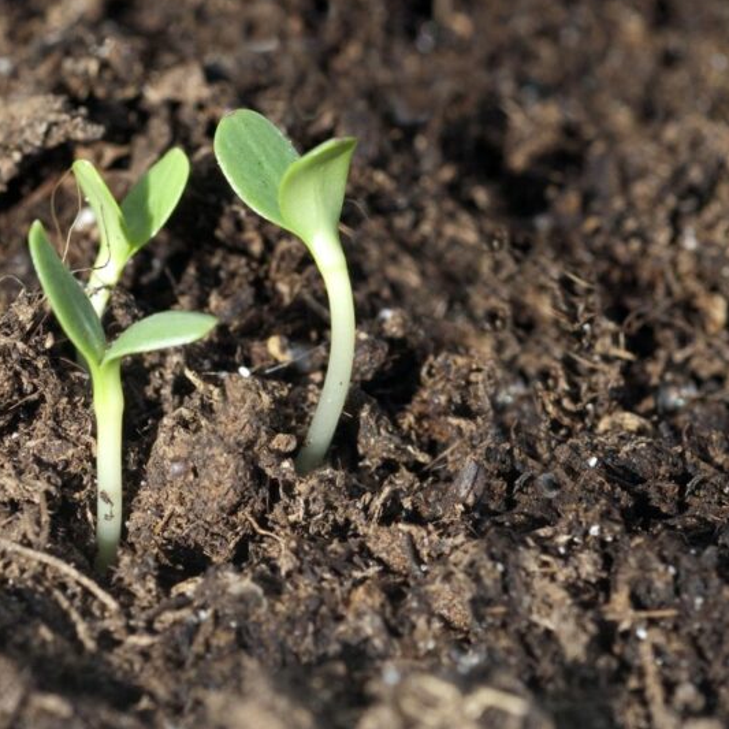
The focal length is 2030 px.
The green leaf seen at (x=66, y=298) appears at a camera distance of 8 in.
